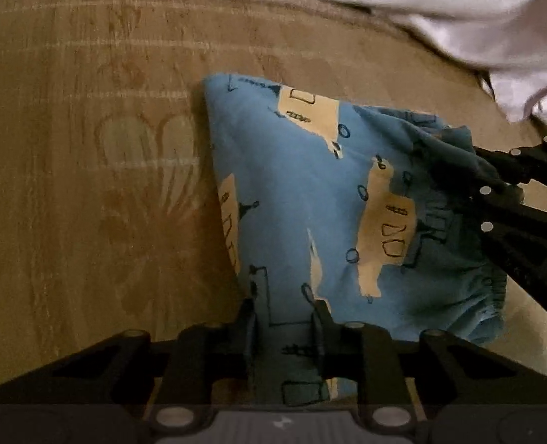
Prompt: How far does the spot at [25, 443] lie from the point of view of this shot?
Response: 4.3 centimeters.

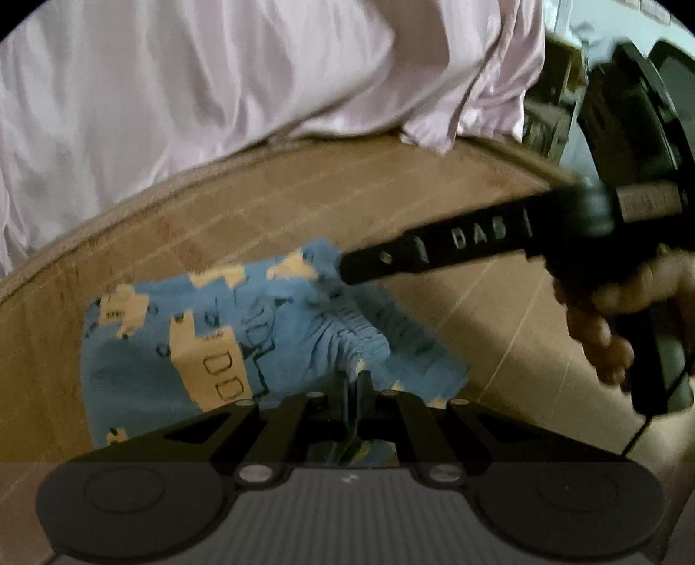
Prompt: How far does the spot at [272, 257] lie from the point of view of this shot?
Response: 28.2 centimeters.

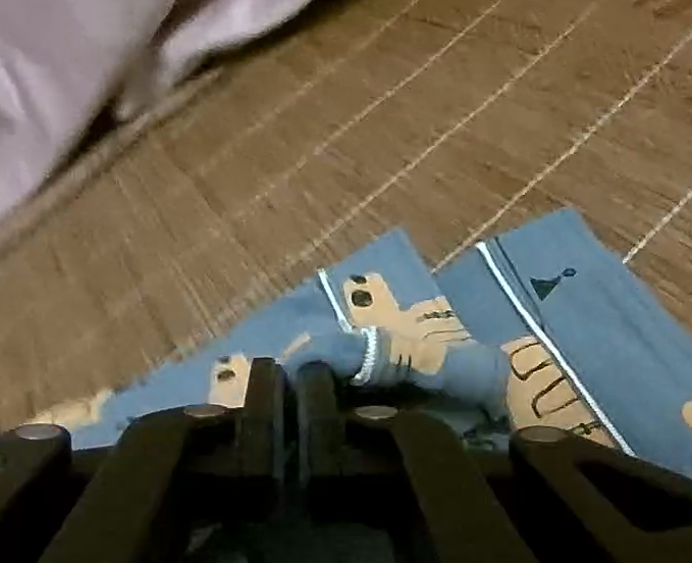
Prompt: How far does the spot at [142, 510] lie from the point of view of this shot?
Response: 7.3 centimeters.

